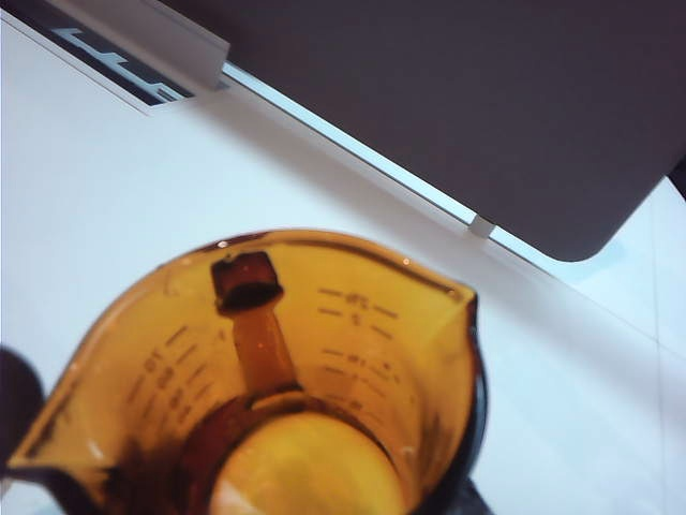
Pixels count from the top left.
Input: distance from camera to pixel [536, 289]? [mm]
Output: 456 millimetres
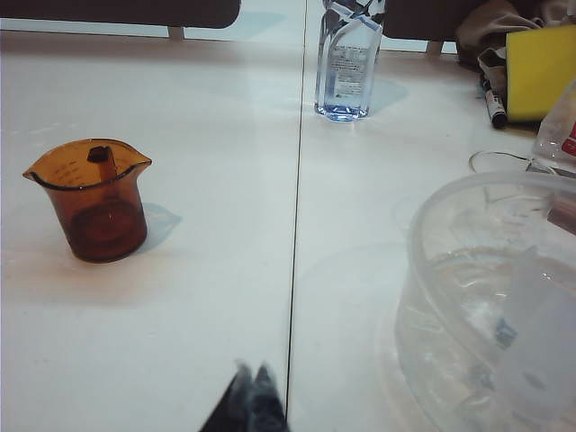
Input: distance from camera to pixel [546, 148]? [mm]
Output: 346 millimetres
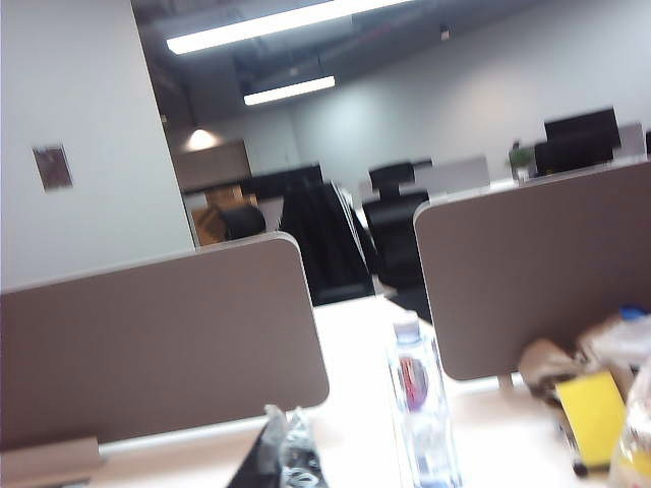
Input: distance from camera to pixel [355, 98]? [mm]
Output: 4533 millimetres
